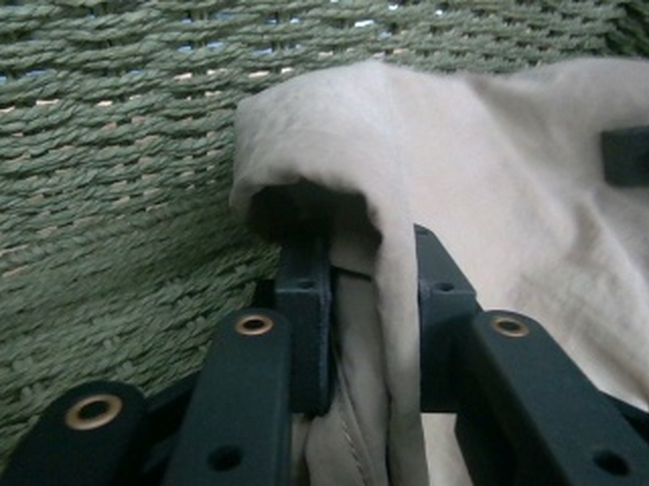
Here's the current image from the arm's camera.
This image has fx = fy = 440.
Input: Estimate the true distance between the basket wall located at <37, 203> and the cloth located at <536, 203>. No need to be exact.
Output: 8 inches.
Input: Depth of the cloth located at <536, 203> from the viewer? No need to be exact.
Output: 8 inches.
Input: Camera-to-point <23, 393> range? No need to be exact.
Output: 5 inches.
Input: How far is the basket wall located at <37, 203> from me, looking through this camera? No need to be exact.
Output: 6 inches.
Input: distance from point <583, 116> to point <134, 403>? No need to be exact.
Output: 8 inches.
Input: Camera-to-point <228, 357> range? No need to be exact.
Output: 3 inches.
